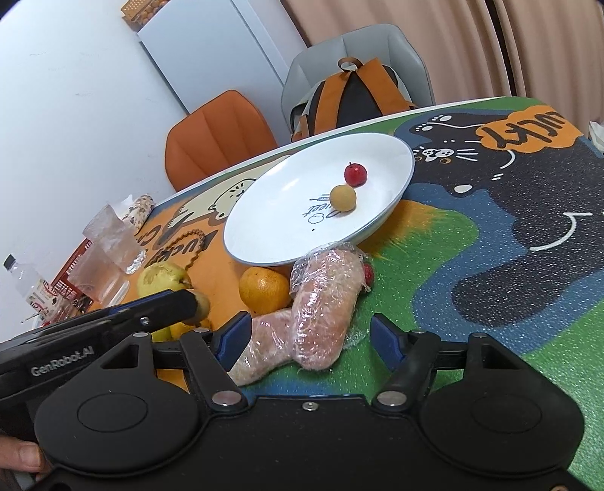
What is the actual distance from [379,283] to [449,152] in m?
0.190

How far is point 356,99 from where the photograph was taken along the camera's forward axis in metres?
0.649

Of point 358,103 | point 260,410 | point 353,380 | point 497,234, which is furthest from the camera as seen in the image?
point 358,103

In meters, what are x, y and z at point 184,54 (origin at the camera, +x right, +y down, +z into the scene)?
(-0.550, -0.848, 0.923)

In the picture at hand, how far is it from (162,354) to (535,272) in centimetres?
21.5

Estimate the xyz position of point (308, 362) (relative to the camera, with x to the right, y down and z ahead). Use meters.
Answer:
(-0.001, 0.067, 0.158)

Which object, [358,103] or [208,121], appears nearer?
[358,103]

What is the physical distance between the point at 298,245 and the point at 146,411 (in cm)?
23.2

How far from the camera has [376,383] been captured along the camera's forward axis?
0.154 m

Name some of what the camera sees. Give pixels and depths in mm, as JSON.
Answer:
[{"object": "counter", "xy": [490, 309], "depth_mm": 149}]

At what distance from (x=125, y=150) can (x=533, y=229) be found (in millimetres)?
1222

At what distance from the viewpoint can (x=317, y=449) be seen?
43 mm

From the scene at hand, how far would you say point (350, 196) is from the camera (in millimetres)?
263

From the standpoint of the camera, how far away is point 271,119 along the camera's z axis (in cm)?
109.5

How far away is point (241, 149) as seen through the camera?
1.094m

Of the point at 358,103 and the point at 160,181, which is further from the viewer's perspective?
the point at 160,181

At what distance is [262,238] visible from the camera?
29.6cm

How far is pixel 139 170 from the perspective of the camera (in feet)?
3.114
